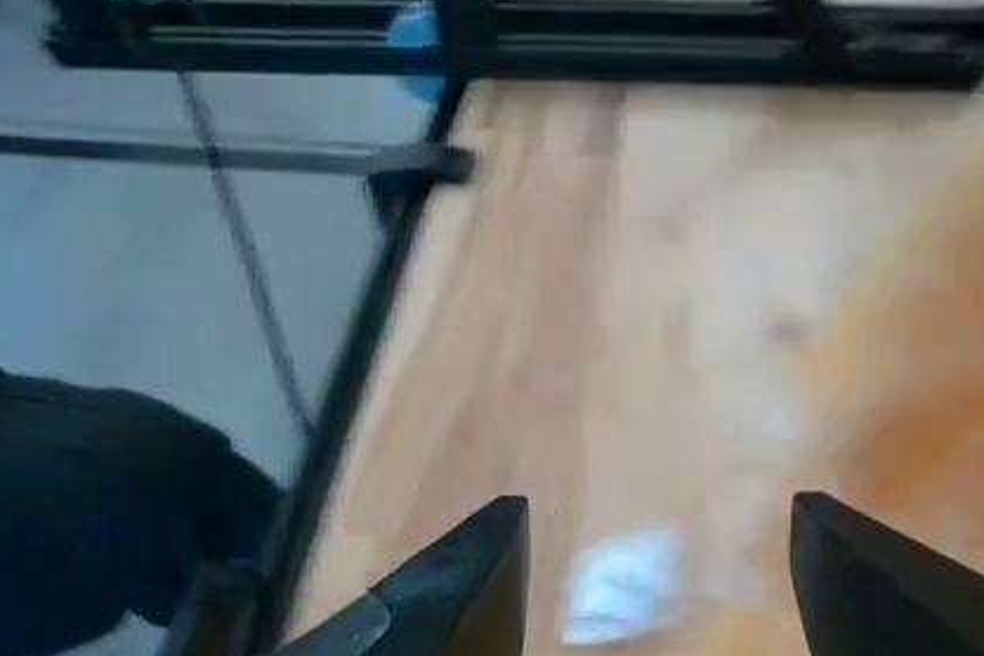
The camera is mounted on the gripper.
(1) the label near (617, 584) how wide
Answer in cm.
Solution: 4.0
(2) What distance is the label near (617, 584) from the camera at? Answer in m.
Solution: 0.274
